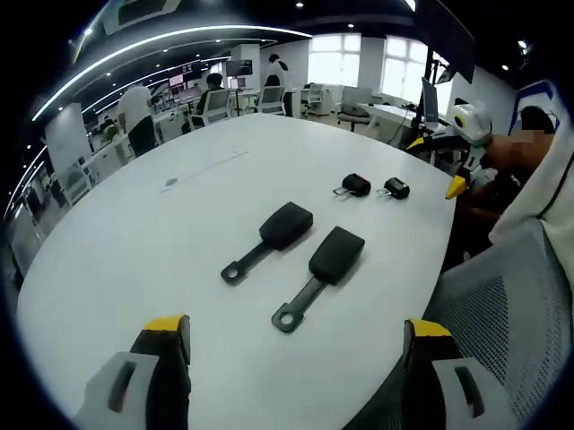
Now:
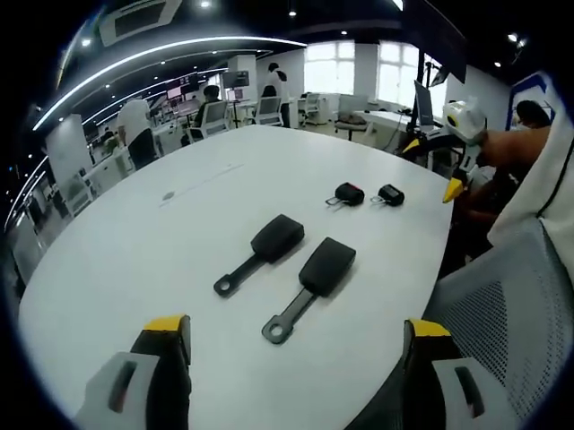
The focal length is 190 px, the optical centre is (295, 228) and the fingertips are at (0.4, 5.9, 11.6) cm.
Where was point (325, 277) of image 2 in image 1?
[335, 266]
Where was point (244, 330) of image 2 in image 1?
[252, 318]
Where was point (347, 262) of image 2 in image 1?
[356, 251]
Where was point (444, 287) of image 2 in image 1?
[447, 280]
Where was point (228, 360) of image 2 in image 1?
[236, 349]
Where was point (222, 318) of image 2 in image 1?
[229, 306]
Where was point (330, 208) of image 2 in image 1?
[337, 197]
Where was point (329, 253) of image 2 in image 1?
[339, 242]
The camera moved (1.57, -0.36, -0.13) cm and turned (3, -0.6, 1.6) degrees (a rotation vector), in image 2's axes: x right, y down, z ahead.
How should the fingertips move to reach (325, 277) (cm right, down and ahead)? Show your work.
Match in image 1: (335, 266)
Lens distortion: small
Without the rotation = (335, 266) rotated by (-3, 0.6, -1.6) degrees = (339, 275)
Shift in x = 339 - 325 = 14 px
Pixels from centre = 339 - 295 = 44 px
Depth = (focal length × move right - pixels from centre × move ahead) / shift = (190 × 1.57 - 44 × (-0.13)) / 14 = (298.3 - (-5.72)) / 14 = 304.02 / 14 = 21.7 cm
Right of the camera ≈ 3.6 cm
Down from the camera ≈ 5.8 cm
From the fingertips = (right, down, depth) - fingertips = (3.6, 5.8, 21.7) - (0.4, 5.9, 11.6) = (3.2, -0.1, 10.1) cm
Is that point where the fingertips would close? no
